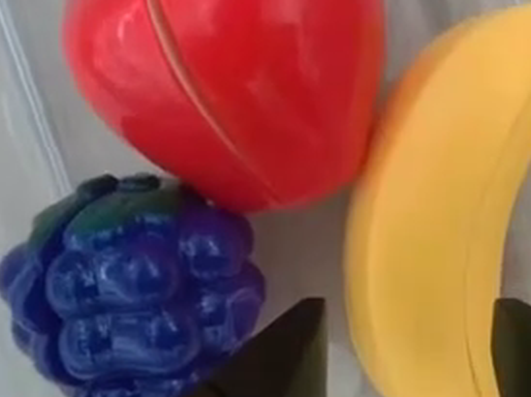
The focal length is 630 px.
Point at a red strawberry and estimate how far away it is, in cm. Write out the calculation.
Location: (227, 33)
Edges: (67, 53), (385, 42)
Size in the image = sqrt((385 - 67)^2 + (53 - 42)^2) = 318 px
Physical size: about 5.6 cm
Distance from the camera = focal length * physical size / size in the image = 630 * 5.6 / 318 = 11.1 cm
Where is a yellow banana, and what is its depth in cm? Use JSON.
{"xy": [450, 237], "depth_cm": 12.5}
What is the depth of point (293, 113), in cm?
11.1
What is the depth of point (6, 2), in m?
0.151
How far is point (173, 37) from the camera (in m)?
0.101
